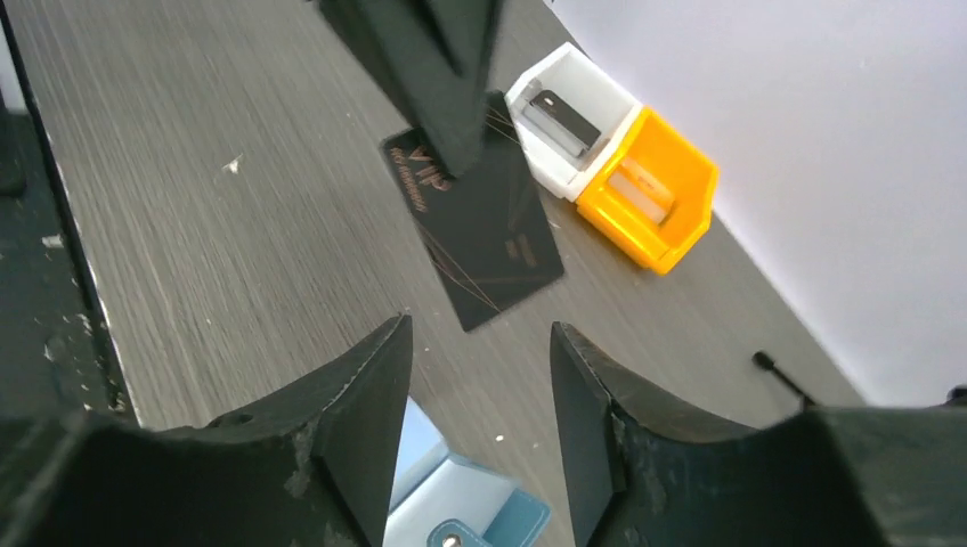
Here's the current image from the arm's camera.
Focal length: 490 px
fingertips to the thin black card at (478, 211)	0.060 metres
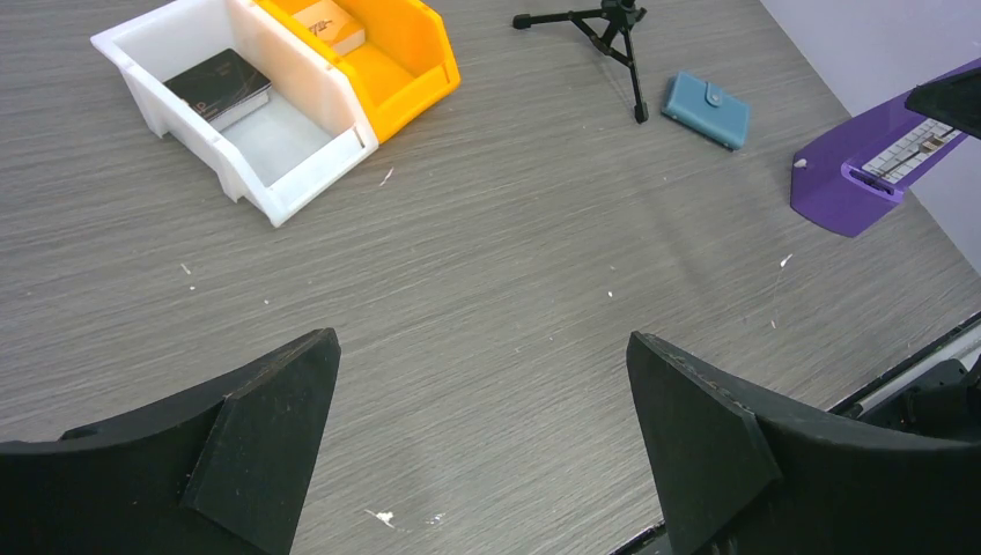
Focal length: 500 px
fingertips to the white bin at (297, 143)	0.385 metres
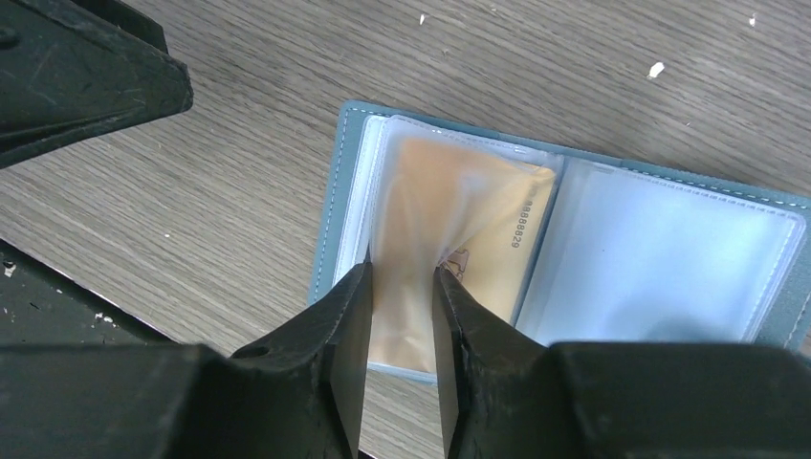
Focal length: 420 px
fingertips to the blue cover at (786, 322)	0.135 metres
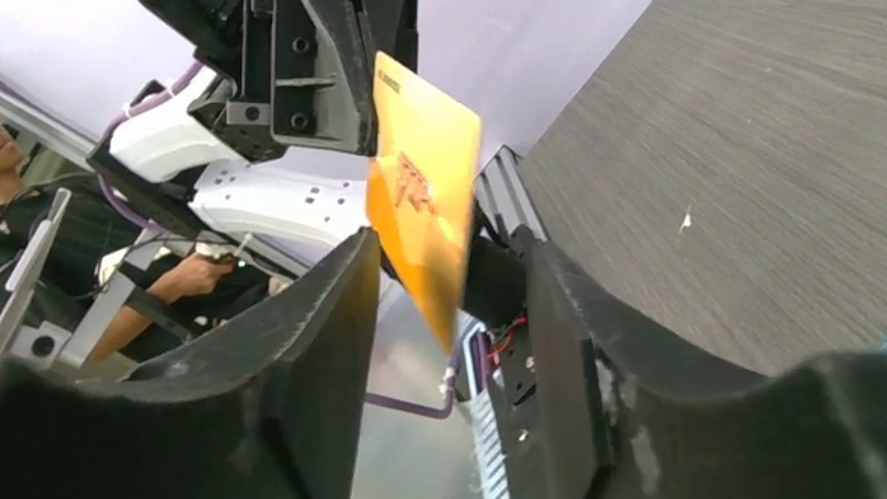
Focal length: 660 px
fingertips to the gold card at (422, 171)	0.020 metres
